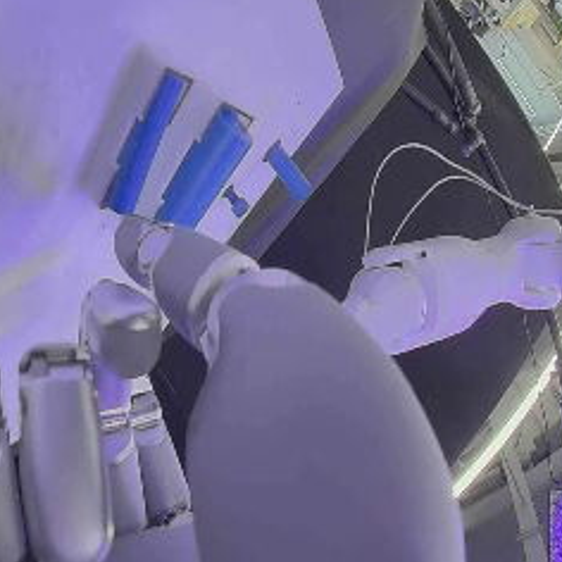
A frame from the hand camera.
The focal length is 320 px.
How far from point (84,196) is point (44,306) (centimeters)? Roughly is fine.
7 centimetres.

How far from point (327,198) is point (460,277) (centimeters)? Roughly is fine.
40 centimetres.

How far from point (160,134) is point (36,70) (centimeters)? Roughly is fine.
5 centimetres.

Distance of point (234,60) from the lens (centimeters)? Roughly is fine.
15 centimetres.

